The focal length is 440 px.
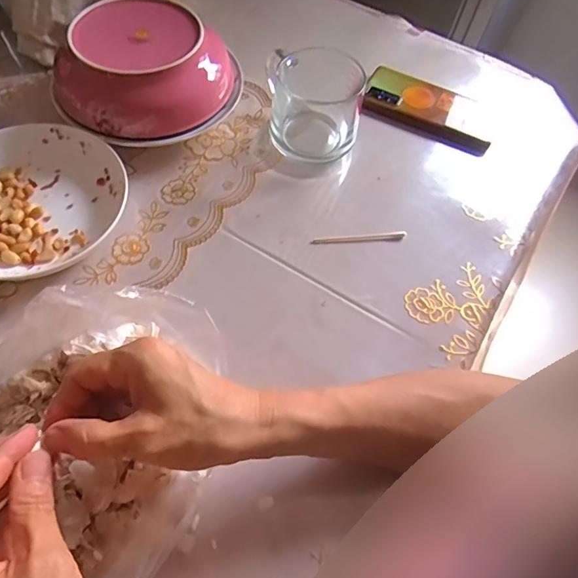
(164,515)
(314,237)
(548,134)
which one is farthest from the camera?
(548,134)

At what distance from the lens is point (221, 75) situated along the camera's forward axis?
1.614ft

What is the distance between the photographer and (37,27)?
504 millimetres

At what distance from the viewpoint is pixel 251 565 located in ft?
0.959

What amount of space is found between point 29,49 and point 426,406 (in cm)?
57.7

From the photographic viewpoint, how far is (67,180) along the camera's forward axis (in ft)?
1.451

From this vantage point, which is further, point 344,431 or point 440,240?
point 440,240

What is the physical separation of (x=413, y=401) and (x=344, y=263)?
17.0cm

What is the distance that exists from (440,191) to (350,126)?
0.118 meters

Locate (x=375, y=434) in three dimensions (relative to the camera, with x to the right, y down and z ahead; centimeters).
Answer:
(5.4, 9.0, 27.2)

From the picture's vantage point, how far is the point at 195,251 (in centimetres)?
42.0

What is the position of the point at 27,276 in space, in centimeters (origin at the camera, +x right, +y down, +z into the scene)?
(-22.7, -1.1, 37.9)

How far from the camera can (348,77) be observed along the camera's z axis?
46.2 centimetres

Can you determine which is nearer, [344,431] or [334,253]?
[344,431]

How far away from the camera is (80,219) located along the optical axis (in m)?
0.420

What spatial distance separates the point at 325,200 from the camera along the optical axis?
466 millimetres

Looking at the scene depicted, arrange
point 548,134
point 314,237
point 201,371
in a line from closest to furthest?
point 201,371 → point 314,237 → point 548,134

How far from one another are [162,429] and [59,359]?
136mm

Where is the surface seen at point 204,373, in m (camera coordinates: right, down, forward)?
(-0.049, 0.049, 0.253)

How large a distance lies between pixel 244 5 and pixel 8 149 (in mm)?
408

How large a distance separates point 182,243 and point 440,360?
0.259m

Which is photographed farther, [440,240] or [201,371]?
[440,240]

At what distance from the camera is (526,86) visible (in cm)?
60.4
